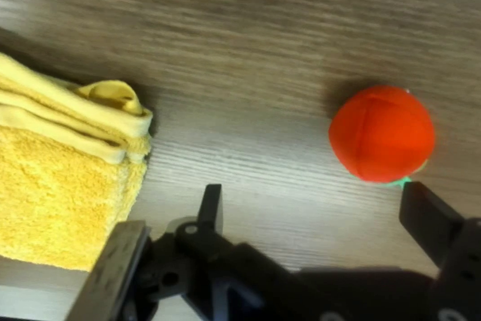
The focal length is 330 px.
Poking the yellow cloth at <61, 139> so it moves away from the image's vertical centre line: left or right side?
right
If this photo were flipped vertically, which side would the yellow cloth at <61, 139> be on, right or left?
left
